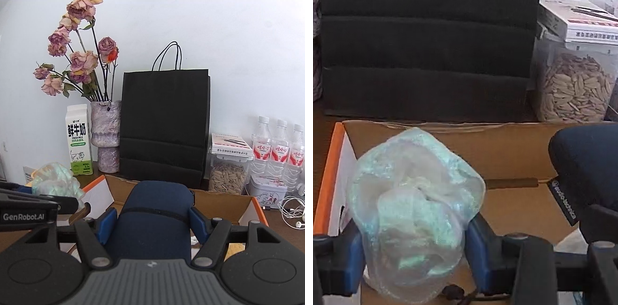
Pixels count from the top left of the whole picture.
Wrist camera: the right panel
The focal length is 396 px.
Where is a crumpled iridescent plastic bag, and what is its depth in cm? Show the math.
Position in the image: (413, 230)
Edge pixels: (347, 193), (465, 235)
Size in pixels = sqrt((465 - 347)**2 + (235 - 193)**2) = 125 px
True size ~ 4.1 cm
Distance from the camera = focal length * true size / size in pixels = 396 * 4.1 / 125 = 13.0 cm
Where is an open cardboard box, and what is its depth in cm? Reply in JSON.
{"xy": [329, 187], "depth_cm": 25.7}
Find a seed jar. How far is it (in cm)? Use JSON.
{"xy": [577, 82], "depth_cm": 46.4}
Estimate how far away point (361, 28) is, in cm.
45.3
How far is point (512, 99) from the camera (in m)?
0.481
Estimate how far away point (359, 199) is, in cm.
12.6
